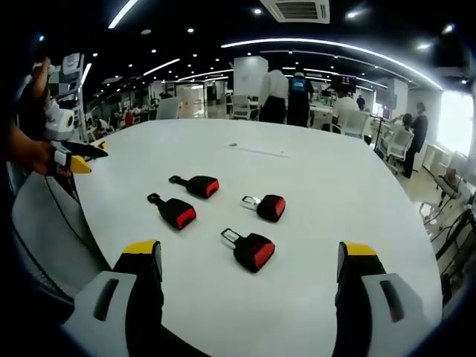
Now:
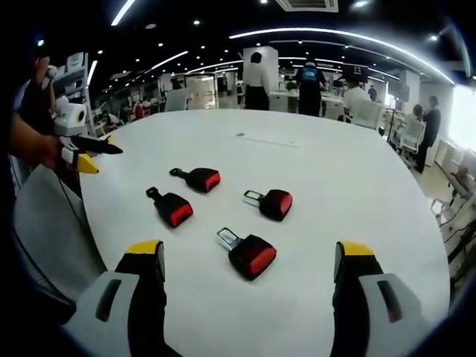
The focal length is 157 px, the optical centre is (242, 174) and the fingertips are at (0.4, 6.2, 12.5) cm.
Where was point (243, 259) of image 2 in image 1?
[249, 253]
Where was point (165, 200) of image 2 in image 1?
[168, 205]
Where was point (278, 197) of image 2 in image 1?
[273, 201]
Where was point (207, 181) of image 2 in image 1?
[207, 188]
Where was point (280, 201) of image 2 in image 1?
[274, 204]
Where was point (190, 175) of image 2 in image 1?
[189, 182]
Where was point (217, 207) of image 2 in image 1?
[217, 211]
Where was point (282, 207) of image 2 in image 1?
[277, 210]
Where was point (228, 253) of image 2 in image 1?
[233, 250]
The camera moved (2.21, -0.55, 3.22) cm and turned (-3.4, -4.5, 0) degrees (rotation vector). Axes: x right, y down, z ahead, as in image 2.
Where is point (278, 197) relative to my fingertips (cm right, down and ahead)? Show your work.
In image 1: (273, 201)
Lens distortion: small
With the camera's turn undone = (273, 201) rotated by (3.4, 4.5, 0) degrees = (286, 192)
Shift in x = 286 - 278 = 8 px, too small to triangulate
Depth ~ 26.9 cm
Right of the camera = (x - centre x) * depth / focal length = (278 - 242) * 26.9 / 157 = 6.2 cm
Down from the camera = (y - centre y) * depth / focal length = (197 - 174) * 26.9 / 157 = 3.9 cm
From the fingertips = (right, down, depth) - fingertips = (6.2, 3.9, 26.9) - (0.4, 6.2, 12.5) = (5.8, -2.3, 14.4) cm
Between the fingers? no
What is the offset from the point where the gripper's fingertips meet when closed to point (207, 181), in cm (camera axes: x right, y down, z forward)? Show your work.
In image 1: (207, 188)
Lens distortion: small
With the camera's turn undone = (207, 188) rotated by (3.4, 4.5, 0) degrees = (220, 179)
Shift in x = 220 - 207 = 13 px
Pixels from centre = 220 - 242 = -22 px
Depth = (focal length * move right - pixels from centre * move ahead) / shift = (157 * 2.21 - (-22) * 3.22) / 13 = (346.97 - (-70.84)) / 13 = 417.81 / 13 = 32.1 cm
Right of the camera ~ -7.4 cm
Down from the camera ~ 1.4 cm
From the fingertips = (right, down, depth) - fingertips = (-7.4, 1.4, 32.1) - (0.4, 6.2, 12.5) = (-7.8, -4.8, 19.6) cm
Between the fingers? no
